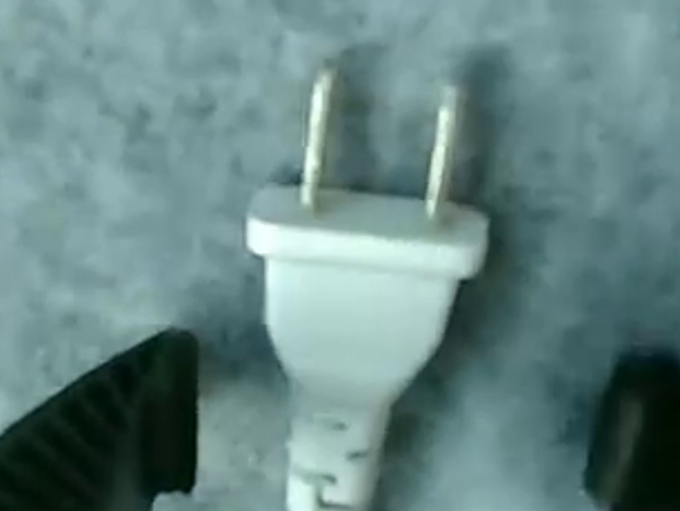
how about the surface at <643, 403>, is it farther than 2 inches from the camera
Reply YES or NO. YES
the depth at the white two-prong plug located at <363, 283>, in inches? 5 inches
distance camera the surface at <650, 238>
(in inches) 5 inches
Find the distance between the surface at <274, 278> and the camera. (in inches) 5 inches
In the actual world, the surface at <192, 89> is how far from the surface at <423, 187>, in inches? 1 inch
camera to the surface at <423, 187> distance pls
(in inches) 5 inches
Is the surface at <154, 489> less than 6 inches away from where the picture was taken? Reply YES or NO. YES
